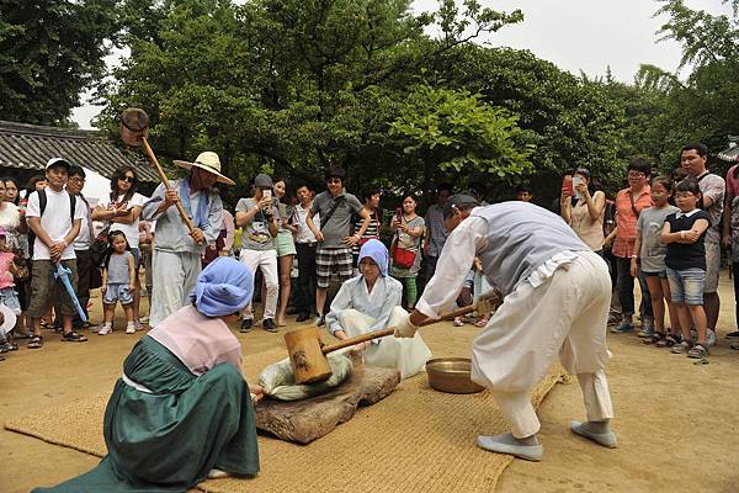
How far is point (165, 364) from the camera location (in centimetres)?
283

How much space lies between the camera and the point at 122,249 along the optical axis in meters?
6.65

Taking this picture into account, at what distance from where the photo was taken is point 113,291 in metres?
6.62

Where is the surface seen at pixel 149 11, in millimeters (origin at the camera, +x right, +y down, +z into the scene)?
(-6146, -6559, 16688)

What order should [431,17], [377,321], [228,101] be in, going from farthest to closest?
1. [431,17]
2. [228,101]
3. [377,321]

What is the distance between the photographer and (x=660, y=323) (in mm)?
6305

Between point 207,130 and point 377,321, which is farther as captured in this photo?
point 207,130

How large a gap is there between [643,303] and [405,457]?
458 centimetres

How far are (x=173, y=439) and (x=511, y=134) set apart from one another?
23.0 ft

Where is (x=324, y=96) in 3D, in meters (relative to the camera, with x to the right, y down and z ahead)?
(-0.64, -2.14, 8.53)

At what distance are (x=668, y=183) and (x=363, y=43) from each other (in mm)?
5055

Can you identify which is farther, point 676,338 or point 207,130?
point 207,130

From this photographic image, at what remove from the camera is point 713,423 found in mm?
3930

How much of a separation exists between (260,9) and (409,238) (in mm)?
4026

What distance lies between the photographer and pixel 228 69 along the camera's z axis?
8422 millimetres

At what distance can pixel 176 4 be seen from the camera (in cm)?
1647

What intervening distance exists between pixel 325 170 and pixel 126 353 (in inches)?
146

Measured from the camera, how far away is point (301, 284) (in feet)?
25.4

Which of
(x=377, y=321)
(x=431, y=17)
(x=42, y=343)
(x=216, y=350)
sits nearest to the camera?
(x=216, y=350)

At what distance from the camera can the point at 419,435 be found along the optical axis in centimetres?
356

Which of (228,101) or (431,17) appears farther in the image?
(431,17)

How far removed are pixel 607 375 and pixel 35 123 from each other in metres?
17.3

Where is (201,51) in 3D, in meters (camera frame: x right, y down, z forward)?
(-2.45, -2.85, 8.70)
